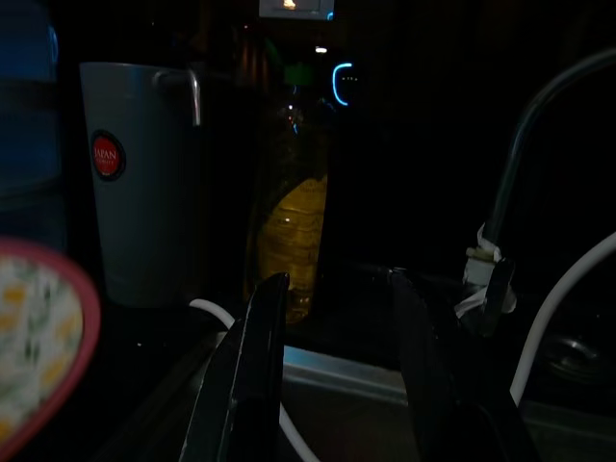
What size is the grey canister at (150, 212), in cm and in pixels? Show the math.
Physical size ≈ 23.2 cm
Edge pixels: (138, 66), (158, 306)
Apparent size = √((158 - 138)² + (306 - 66)²) = 241 px
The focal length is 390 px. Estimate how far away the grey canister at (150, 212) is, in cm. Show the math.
Depth = focal length × physical size / apparent size = 390 × 23.2 / 241 = 37.5 cm
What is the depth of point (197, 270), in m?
0.421
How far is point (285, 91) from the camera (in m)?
0.375
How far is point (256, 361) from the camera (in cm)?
7.1
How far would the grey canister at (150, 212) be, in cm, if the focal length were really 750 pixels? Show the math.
Depth = focal length × physical size / apparent size = 750 × 23.2 / 241 = 72.2 cm
